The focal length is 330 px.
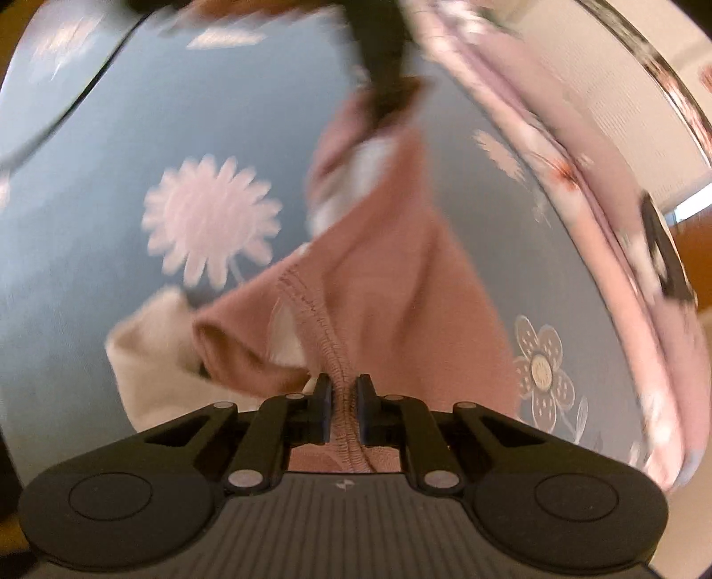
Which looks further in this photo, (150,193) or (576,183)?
(576,183)

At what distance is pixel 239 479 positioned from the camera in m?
0.056

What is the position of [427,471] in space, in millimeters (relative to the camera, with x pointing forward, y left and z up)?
(60, -16, -33)

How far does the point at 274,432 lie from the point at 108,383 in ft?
0.820

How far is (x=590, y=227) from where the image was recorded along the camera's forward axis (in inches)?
24.73

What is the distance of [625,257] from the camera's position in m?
0.589

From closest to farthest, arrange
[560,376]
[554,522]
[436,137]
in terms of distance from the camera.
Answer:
[554,522] < [560,376] < [436,137]

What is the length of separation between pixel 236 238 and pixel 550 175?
0.741m

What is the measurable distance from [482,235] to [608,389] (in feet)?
1.508

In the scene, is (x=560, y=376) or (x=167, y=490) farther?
(x=560, y=376)

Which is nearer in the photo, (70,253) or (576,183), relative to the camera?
(70,253)

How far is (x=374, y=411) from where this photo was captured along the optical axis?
10.1cm

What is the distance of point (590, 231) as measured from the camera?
2.071 feet

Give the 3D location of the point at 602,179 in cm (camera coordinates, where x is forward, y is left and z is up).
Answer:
(57.1, -60.1, 30.3)

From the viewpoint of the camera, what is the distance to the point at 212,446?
0.070 metres

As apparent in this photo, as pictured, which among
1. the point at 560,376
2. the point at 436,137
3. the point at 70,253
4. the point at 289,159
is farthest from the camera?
the point at 436,137

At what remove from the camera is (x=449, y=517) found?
0.154ft

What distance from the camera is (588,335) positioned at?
1.875ft

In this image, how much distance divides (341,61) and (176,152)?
17.96 inches

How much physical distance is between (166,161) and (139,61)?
0.292 meters

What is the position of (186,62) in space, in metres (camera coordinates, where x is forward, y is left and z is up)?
(0.403, 0.284, 0.424)

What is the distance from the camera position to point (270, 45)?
0.507 metres

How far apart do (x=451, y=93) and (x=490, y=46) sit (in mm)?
190
